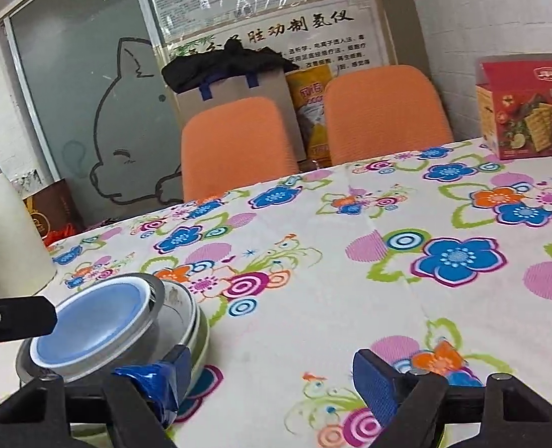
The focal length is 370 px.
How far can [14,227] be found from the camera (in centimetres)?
49.9

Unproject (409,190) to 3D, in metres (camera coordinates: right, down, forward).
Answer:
(0.179, -0.048, 0.485)

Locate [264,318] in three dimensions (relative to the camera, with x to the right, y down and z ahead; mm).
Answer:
(-10, 80, 314)

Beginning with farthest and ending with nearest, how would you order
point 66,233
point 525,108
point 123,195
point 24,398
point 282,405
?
point 123,195, point 66,233, point 525,108, point 282,405, point 24,398

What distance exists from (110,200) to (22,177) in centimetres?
60.9

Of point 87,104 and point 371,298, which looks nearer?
point 371,298

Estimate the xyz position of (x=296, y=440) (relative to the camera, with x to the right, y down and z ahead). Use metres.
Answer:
(0.012, 0.125, 0.192)

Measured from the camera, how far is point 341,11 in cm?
131.8

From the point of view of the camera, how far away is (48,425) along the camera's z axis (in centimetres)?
5.6

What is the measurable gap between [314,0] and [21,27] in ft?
4.81

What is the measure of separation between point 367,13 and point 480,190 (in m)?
1.20

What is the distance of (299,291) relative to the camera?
339 mm

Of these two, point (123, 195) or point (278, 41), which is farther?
point (123, 195)

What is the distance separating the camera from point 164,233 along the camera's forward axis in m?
0.59

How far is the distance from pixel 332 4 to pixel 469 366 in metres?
1.48

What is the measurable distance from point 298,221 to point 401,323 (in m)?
0.25

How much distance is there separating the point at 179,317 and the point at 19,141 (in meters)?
2.00

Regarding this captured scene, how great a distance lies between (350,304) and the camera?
0.30 meters

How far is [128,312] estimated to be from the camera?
0.936 feet

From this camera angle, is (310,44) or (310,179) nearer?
(310,179)

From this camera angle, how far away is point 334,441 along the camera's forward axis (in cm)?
18.4

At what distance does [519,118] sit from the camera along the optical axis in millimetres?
466

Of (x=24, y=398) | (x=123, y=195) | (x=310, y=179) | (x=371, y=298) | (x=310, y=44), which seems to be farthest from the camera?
(x=123, y=195)
